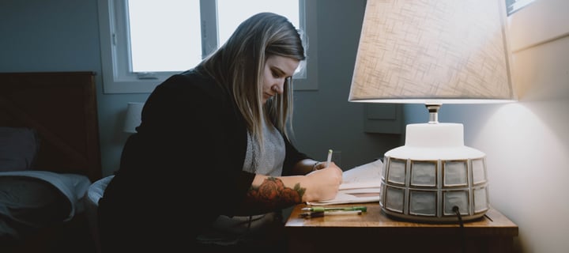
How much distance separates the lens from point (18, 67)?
2.49 m

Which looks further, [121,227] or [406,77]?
[121,227]

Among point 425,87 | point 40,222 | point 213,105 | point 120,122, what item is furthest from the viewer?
point 120,122

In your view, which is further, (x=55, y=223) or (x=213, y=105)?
(x=55, y=223)

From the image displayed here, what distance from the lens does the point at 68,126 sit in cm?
239

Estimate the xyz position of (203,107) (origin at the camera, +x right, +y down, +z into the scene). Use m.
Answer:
(-0.19, -0.04, 0.88)

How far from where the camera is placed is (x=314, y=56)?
7.92ft

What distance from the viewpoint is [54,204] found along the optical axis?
1.84 m

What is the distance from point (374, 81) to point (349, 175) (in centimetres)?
58

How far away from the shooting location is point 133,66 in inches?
101

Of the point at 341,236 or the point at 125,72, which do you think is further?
the point at 125,72

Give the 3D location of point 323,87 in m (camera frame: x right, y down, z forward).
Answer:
(0.25, -0.25, 2.44)

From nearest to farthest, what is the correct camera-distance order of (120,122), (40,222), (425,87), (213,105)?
(425,87), (213,105), (40,222), (120,122)

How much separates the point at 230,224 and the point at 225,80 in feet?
1.35

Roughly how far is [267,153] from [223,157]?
32 centimetres

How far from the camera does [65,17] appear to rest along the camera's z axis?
2.46m

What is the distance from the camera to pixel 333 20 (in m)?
2.39

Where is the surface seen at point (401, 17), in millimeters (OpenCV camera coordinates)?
(184, -172, 598)

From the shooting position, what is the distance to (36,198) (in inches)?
70.6

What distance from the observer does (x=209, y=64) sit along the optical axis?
1.07m

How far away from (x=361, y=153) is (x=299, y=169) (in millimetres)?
1139

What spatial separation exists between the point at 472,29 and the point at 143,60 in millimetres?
2386

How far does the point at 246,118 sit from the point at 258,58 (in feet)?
0.55
